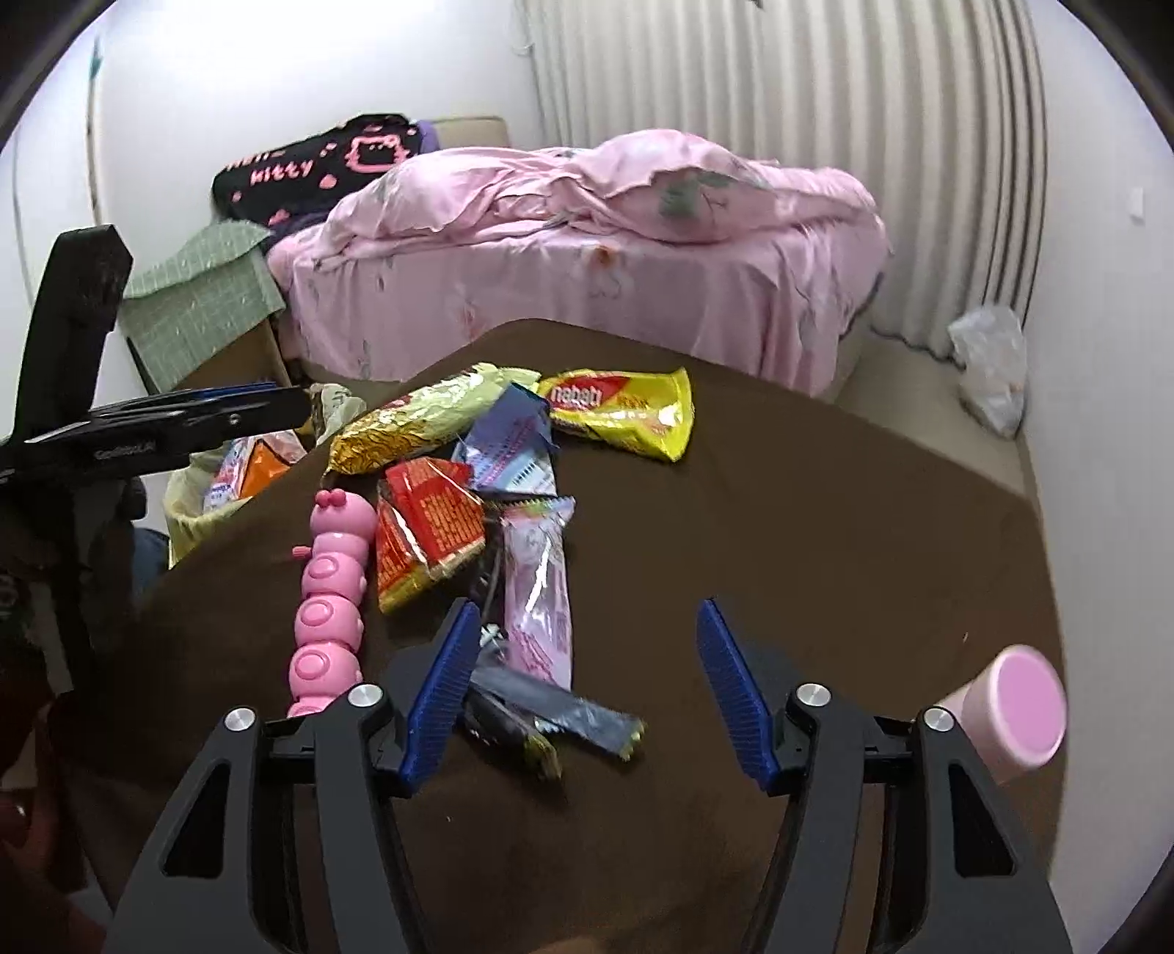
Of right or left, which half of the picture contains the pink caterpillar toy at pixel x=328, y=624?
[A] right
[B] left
B
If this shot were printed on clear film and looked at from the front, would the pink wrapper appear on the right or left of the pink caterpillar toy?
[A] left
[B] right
B
